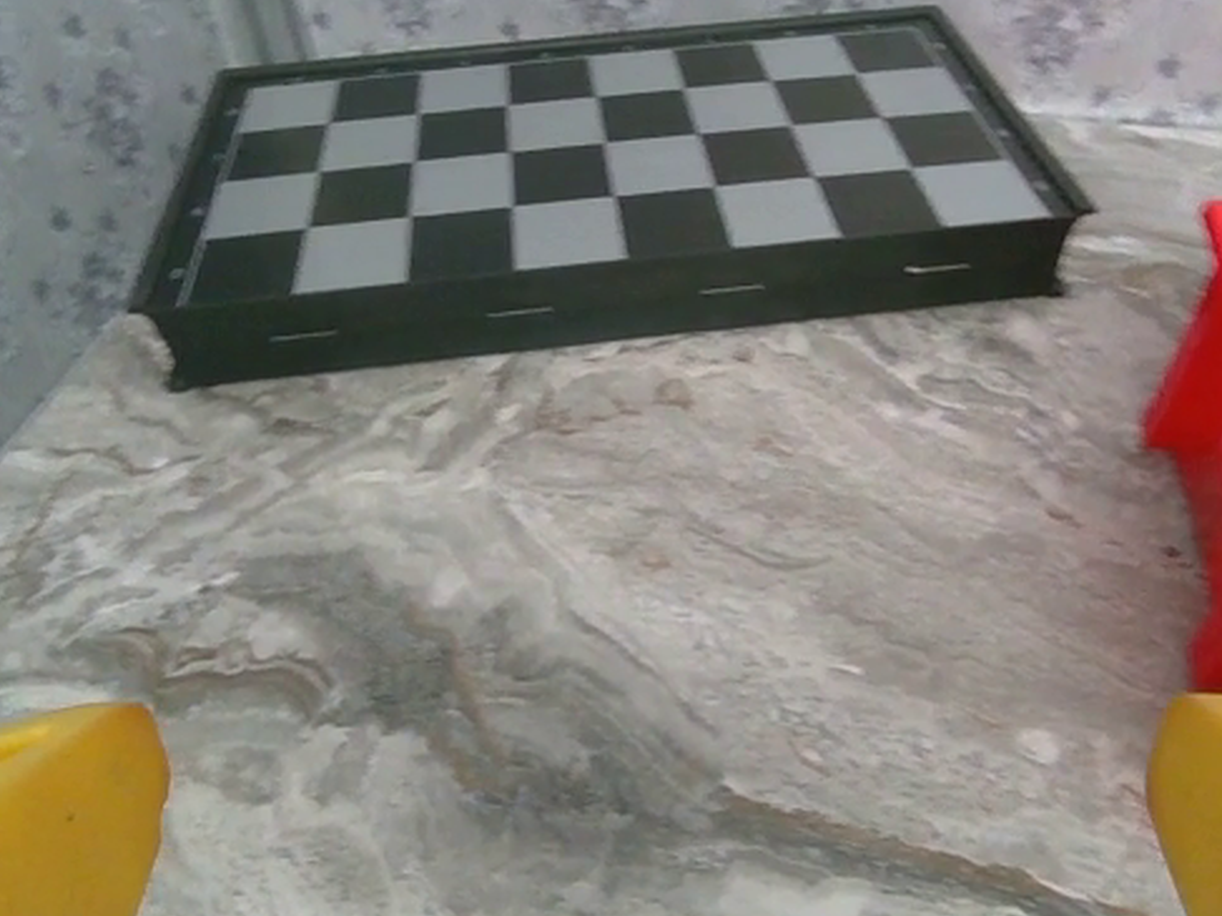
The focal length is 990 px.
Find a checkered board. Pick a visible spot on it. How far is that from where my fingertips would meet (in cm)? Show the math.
Where the fingertips would meet: at (650, 758), depth ≈ 9.3 cm
Checkered board: at (483, 166), depth ≈ 40.5 cm
Ahead = object depth − fingertip depth = 40.5 − 9.3 = 31.2 cm
Right of the fingertips ≈ -6.5 cm
Down from the fingertips ≈ -12.6 cm
Straight-line distance = √(ahead² + right² + down²) = √(31.2² + (-6.5)² + (-12.6)²) = 34.3 cm
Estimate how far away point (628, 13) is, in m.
0.528
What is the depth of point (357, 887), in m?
0.247
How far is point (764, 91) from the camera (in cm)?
43.9
